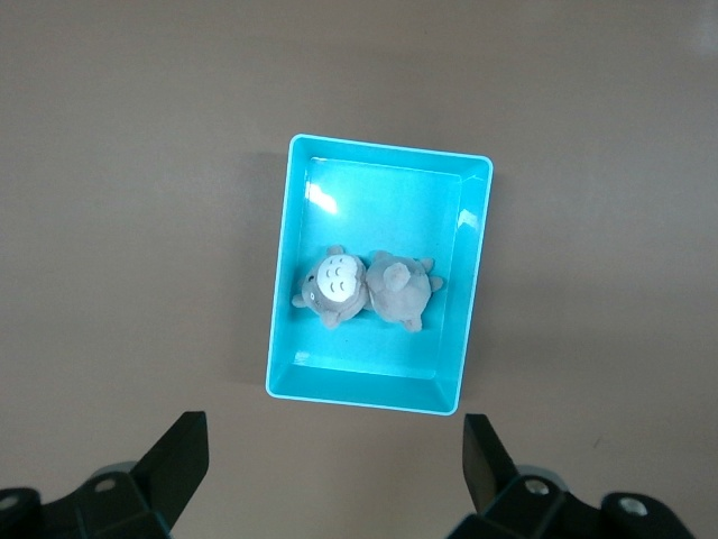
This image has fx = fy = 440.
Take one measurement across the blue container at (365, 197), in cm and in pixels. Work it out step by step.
Actual size ≈ 32.7 cm
Edge pixels: (361, 404), (392, 146)
Size in pixels = √((392 - 361)² + (404 - 146)²) = 260 px
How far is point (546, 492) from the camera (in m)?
0.10
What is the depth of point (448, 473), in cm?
66.2
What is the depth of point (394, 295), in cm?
54.7
